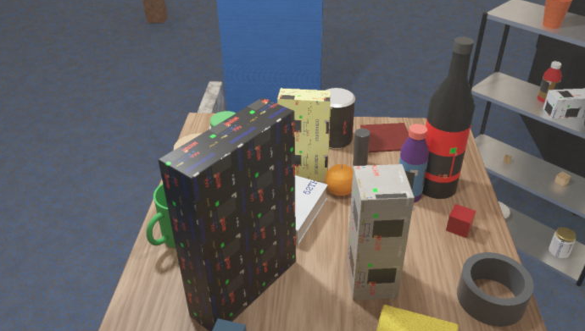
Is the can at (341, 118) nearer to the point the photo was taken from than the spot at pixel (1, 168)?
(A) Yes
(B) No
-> (A) Yes
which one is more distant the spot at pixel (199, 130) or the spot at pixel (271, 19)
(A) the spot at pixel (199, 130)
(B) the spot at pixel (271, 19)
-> (B) the spot at pixel (271, 19)
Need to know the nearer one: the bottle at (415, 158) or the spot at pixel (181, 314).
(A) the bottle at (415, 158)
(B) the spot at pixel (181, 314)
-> (B) the spot at pixel (181, 314)
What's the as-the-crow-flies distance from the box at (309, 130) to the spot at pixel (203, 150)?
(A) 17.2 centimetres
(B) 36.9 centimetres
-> (B) 36.9 centimetres
